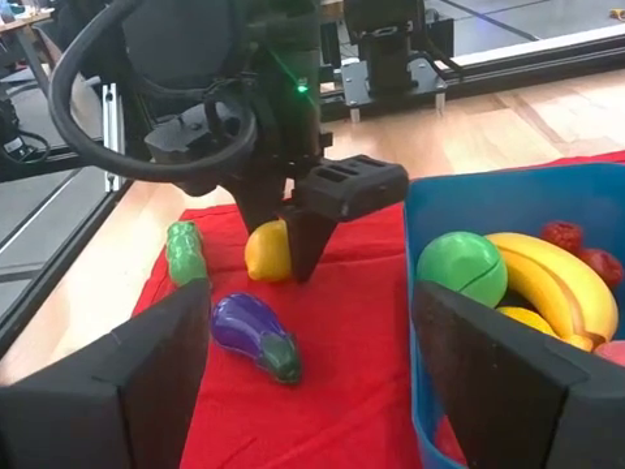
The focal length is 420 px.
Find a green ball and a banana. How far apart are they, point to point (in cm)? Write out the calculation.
Green ball: pixel (461, 266), depth ≈ 22.8 cm
Banana: pixel (560, 282), depth ≈ 22.1 cm
Gap across the image ≈ 5.0 cm
Depth gap = 22.8 − 22.1 = 0.7 cm
Straight-line distance = √(gap across the image² + depth gap²) = √(5.0² + 0.7²) = 5.0 cm
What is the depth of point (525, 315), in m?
0.22
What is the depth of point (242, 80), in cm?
22.9
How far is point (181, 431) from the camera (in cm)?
8.2
